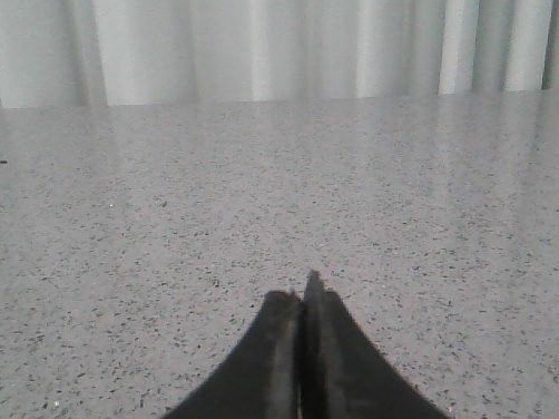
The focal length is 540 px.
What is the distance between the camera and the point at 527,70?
685mm

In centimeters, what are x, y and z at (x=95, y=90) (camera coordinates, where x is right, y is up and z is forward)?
(-23.0, 14.9, 69.9)

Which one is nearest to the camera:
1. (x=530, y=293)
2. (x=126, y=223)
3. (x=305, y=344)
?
(x=305, y=344)

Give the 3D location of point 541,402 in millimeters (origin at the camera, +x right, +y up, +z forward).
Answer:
(100, -73, 205)

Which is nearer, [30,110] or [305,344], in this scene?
[305,344]

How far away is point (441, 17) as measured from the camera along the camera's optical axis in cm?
66.4

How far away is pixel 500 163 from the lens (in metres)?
0.445

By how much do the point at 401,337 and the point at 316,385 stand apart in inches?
6.37

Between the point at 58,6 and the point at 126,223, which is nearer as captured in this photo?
the point at 126,223

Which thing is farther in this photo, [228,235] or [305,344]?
[228,235]

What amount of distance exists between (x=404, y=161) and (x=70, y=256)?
10.73 inches

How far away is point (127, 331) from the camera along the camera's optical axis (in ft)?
0.852

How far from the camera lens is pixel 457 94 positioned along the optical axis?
2.246 feet

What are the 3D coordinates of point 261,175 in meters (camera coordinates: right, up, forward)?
(-0.015, 0.027, 0.442)

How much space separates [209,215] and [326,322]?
0.279m

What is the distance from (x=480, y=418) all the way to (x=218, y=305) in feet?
0.430

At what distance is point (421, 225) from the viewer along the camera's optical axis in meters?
0.345

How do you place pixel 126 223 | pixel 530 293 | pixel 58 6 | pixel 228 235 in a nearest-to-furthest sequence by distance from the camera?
pixel 530 293 < pixel 228 235 < pixel 126 223 < pixel 58 6

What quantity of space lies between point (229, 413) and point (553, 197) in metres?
0.366

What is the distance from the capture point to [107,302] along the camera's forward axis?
0.282 m

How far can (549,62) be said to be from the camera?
0.701 metres

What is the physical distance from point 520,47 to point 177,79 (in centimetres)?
43.1

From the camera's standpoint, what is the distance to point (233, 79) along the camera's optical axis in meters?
0.686
